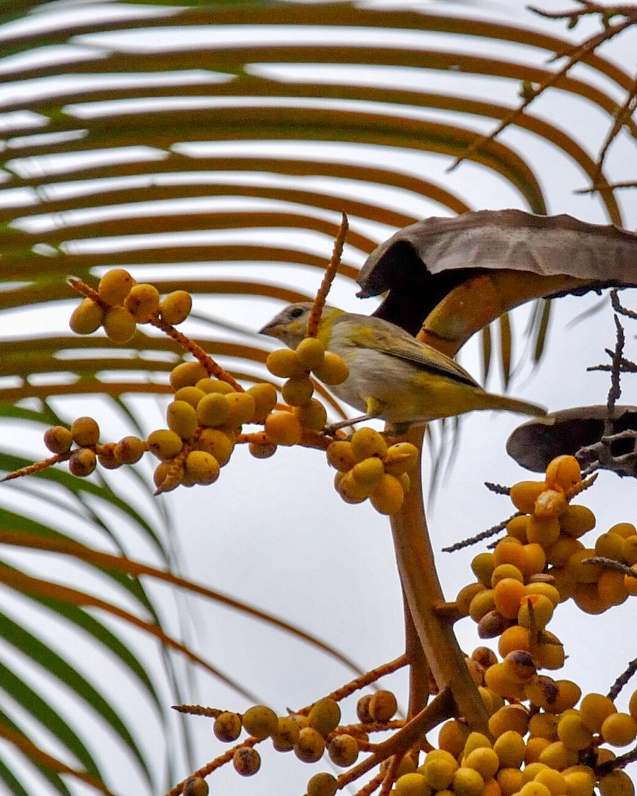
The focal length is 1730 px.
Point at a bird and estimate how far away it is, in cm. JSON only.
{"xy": [391, 371], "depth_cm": 83.7}
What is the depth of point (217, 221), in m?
0.877
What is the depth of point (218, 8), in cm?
81.5
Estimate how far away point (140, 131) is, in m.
0.817
